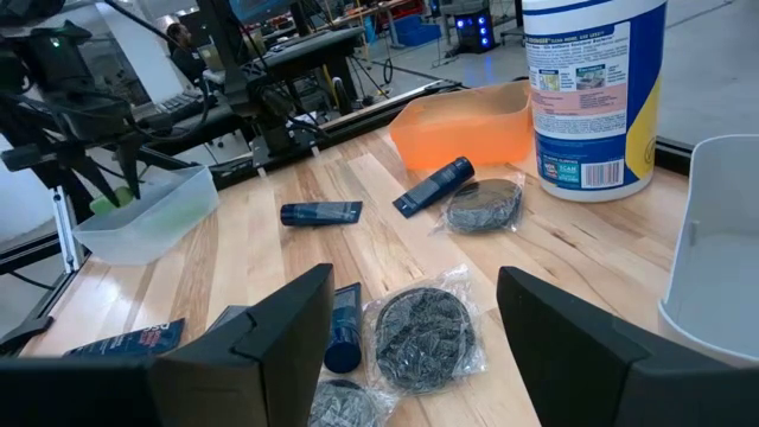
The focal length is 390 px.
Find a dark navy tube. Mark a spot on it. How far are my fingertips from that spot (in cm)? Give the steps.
Where the fingertips would meet: at (417, 281), depth ≈ 10.9 cm
Dark navy tube: at (457, 171), depth ≈ 46.4 cm
Forward = object depth - fingertip depth = 46.4 - 10.9 = 35.5 cm
Right of the fingertips ≈ 8.2 cm
Down from the fingertips ≈ -7.2 cm
Straight-line distance = √(forward² + right² + down²) = √(35.5² + 8.2² + (-7.2)²) = 37.1 cm
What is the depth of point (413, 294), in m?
0.331
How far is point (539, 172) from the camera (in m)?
0.418
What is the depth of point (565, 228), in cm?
36.0
